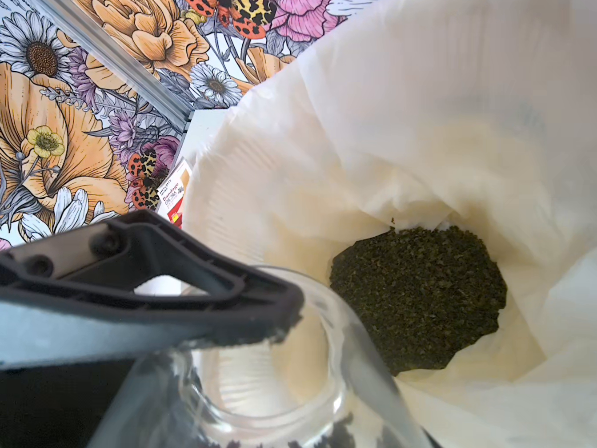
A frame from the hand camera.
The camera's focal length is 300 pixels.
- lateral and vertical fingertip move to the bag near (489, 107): right by 15.9 centimetres, up by 8.3 centimetres
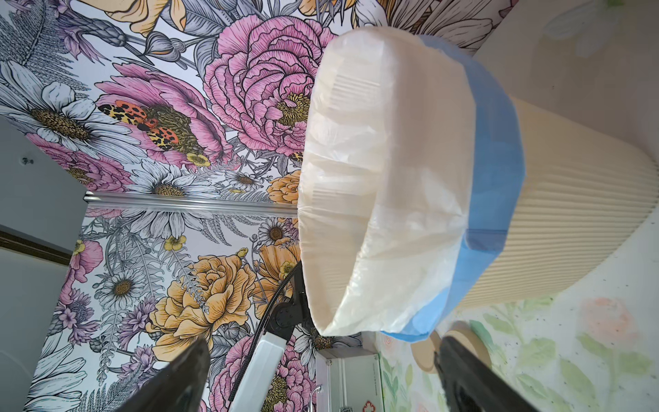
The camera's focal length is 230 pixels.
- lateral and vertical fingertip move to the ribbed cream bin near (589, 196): right by 22.0 centimetres, up by 1.5 centimetres
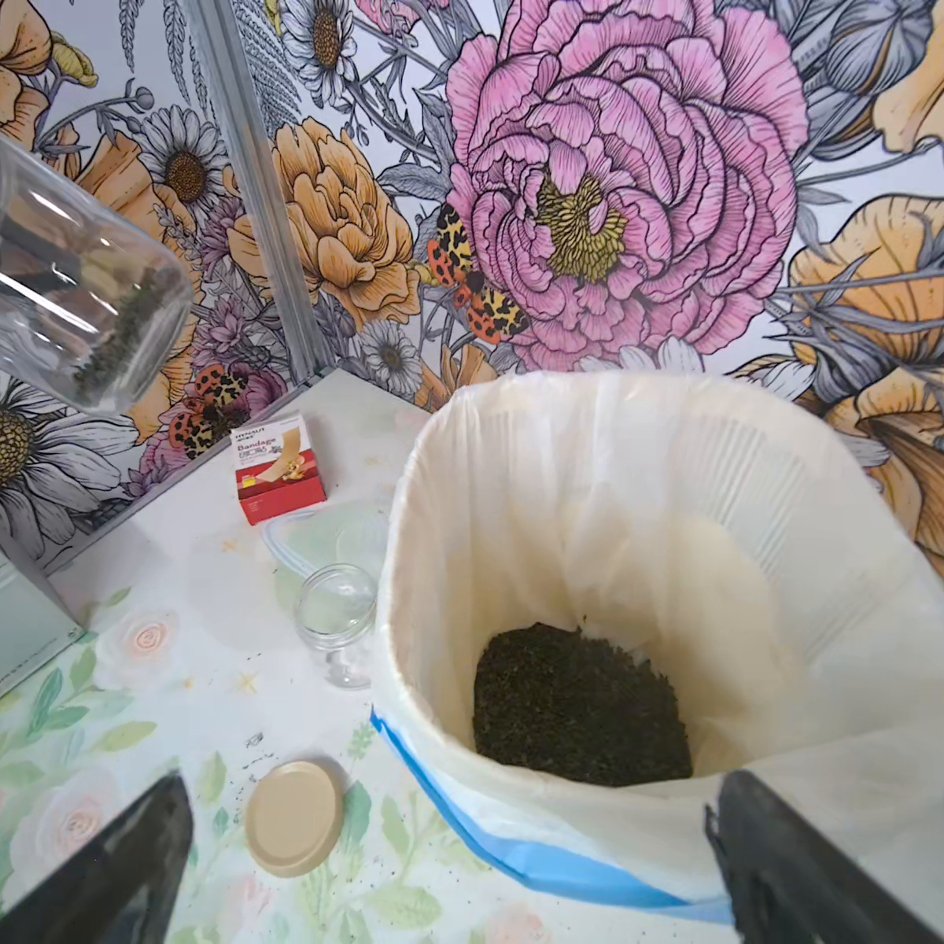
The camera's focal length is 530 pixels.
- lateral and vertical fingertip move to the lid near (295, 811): left by 13.6 centimetres, down by 33.9 centimetres
